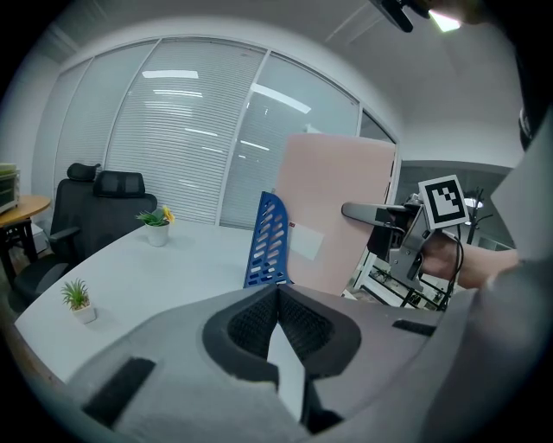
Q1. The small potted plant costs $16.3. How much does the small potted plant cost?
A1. The small potted plant costs $16.3.

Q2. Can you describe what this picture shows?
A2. A wide-angle view from a gripper shows a white table with two small potted plants, a blue slotted object and a large pale pink panel held by another gripper, with black office chairs and glass partitions with blinds behind.

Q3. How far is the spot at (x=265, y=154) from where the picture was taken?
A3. 93.6 cm

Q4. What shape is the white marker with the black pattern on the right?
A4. It is square.

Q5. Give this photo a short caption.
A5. Grippers at work over an office table

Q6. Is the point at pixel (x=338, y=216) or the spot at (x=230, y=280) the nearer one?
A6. The point at pixel (x=338, y=216)

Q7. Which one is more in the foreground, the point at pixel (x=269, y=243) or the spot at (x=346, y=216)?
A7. The spot at (x=346, y=216)

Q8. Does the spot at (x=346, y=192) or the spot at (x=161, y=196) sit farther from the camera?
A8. The spot at (x=161, y=196)

